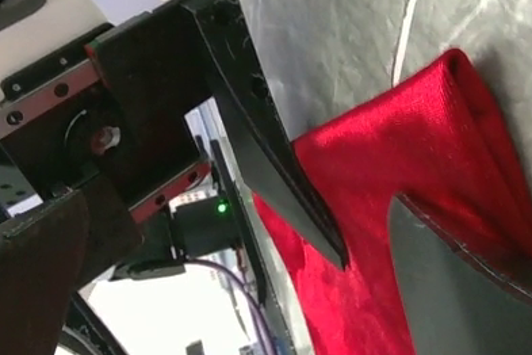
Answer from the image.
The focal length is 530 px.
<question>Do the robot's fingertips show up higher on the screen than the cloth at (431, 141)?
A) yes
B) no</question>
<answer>B</answer>
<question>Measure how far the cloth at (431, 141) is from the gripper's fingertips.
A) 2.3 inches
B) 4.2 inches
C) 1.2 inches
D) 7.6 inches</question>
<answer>A</answer>
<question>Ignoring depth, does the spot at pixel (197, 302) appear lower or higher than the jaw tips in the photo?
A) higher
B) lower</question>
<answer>B</answer>
